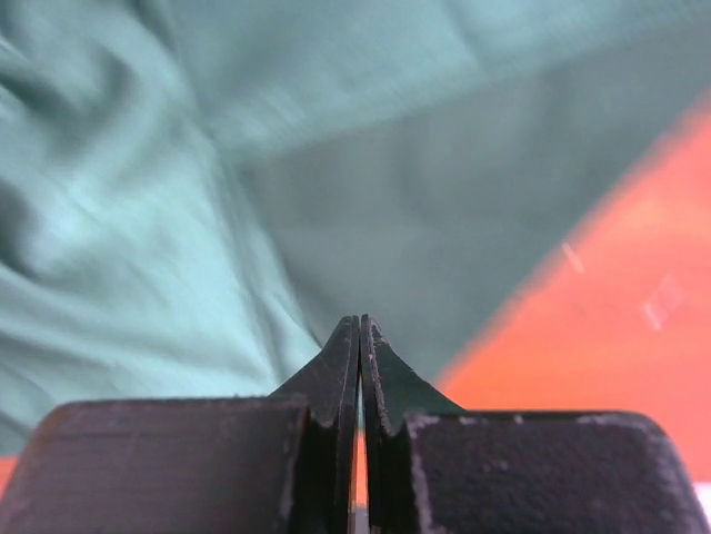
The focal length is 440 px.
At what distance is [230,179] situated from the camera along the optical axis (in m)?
0.182

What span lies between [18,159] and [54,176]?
14 mm

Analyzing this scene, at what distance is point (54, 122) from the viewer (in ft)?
0.549

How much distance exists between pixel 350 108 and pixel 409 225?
0.057 meters

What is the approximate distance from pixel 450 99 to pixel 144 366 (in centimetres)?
20.6

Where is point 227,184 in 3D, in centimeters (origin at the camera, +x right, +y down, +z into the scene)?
(-5.8, -3.8, 18.3)

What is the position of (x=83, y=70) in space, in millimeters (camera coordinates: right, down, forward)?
(-103, -74, 158)

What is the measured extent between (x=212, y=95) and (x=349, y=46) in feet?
0.178

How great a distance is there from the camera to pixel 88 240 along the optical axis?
19.5cm

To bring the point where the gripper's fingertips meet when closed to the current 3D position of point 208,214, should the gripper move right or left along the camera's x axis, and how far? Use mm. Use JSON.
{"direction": "left", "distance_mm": 67}

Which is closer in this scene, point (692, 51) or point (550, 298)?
point (692, 51)

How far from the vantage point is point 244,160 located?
178 mm

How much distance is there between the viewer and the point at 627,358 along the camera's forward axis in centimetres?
24.6

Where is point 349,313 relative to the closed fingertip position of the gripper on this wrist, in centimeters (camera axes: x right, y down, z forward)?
(-0.6, 0.2, 7.3)

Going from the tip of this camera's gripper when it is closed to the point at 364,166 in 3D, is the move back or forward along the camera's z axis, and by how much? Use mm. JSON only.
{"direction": "forward", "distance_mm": 32}

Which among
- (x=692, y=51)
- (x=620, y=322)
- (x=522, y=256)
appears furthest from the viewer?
(x=620, y=322)

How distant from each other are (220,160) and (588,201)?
6.27 inches

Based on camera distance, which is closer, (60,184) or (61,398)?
(60,184)

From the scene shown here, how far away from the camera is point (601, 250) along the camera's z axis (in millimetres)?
206

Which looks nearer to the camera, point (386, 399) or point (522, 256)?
point (386, 399)

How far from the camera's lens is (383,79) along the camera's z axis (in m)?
0.163

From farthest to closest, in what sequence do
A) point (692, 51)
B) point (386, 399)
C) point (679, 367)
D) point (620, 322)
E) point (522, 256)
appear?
point (679, 367), point (620, 322), point (522, 256), point (692, 51), point (386, 399)

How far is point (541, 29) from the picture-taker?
15.5 cm

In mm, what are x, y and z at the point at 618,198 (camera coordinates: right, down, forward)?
(113, -33, 192)

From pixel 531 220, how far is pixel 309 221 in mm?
100

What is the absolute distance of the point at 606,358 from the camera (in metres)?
0.245

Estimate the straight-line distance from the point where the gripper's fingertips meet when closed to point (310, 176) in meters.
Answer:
0.070
